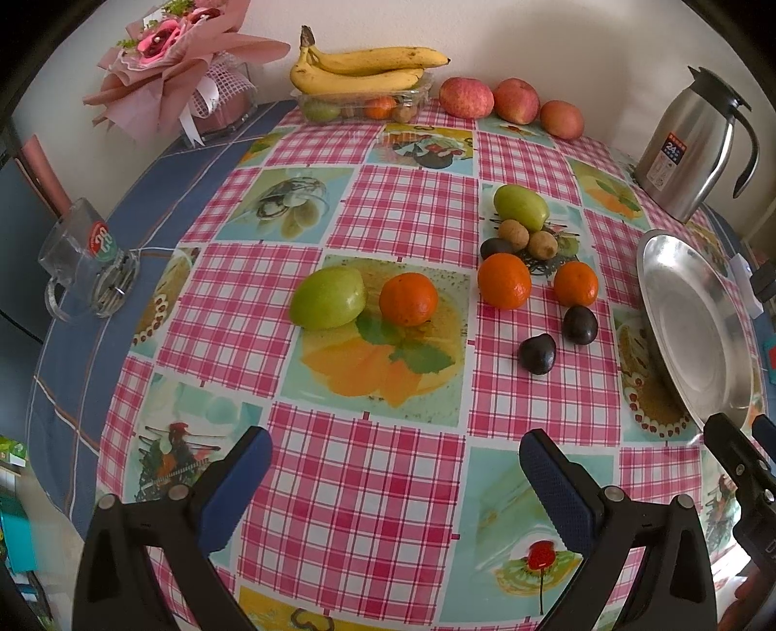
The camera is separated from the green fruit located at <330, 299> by 175 mm.
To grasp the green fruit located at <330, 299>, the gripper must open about 48 mm.
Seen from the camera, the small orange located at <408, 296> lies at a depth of 177 mm.
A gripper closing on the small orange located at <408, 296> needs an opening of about 37 mm.
